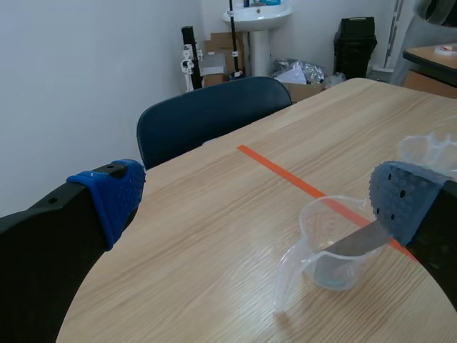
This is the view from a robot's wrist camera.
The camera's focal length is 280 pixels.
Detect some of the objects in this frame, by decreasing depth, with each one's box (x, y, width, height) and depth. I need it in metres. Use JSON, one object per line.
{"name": "silver plastic bag", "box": [273, 59, 51, 26], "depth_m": 2.432}
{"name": "cardboard box", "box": [283, 83, 41, 21], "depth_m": 2.337}
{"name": "cardboard box", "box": [204, 74, 24, 13], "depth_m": 2.330}
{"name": "cardboard box", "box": [204, 33, 41, 41], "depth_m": 2.310}
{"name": "white pedestal sink", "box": [223, 0, 69, 76], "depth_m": 2.137}
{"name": "dark blue chair", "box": [137, 77, 155, 92], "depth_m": 0.674}
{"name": "clear plastic measuring cup", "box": [398, 116, 59, 63], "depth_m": 0.441}
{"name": "clear plastic measuring cup", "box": [274, 196, 108, 116], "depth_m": 0.375}

